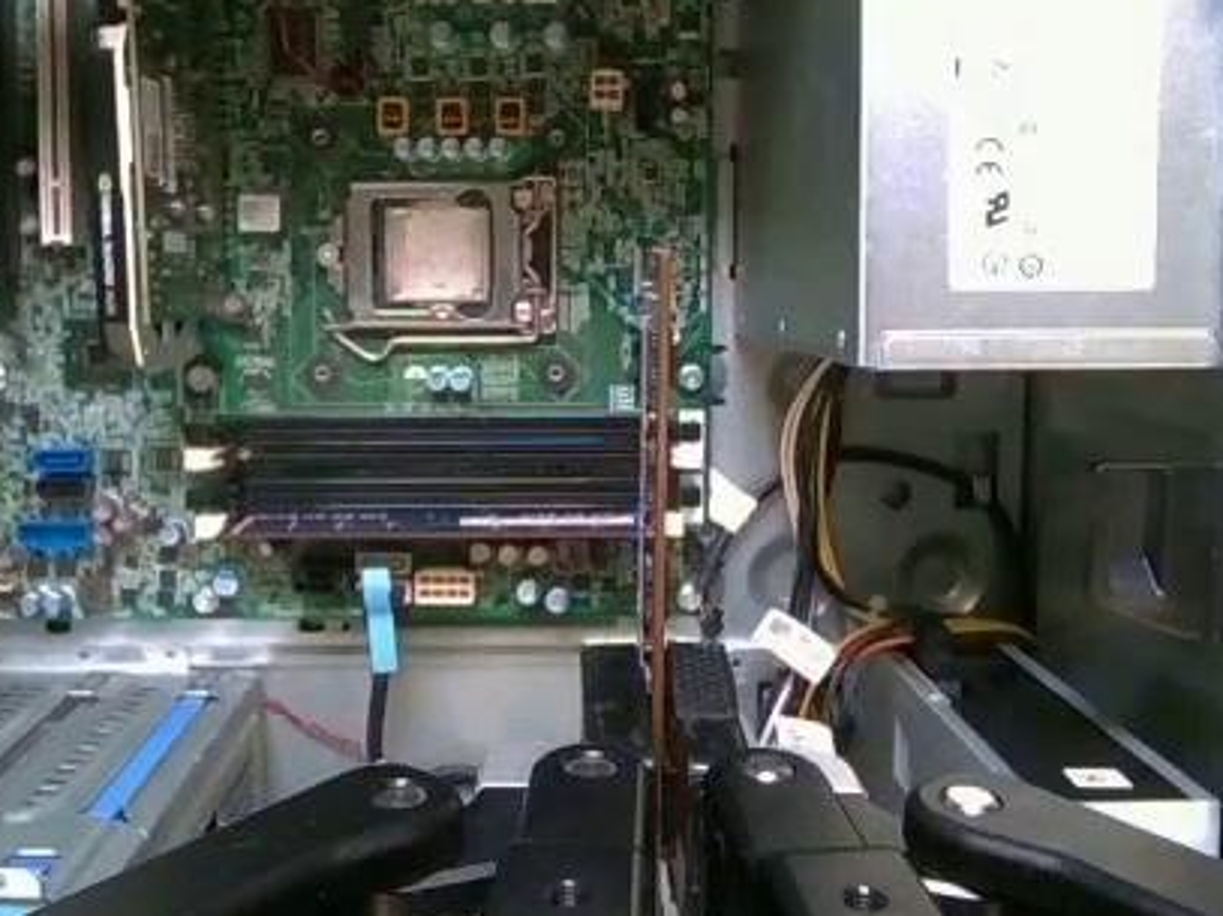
how wide would u say the silver square processor located at 431,241 is
No need to be exact.
About 3 centimeters
I'd like the distance from the camera to the motherboard located at 320,187. No need to be exact.
About 38 centimeters
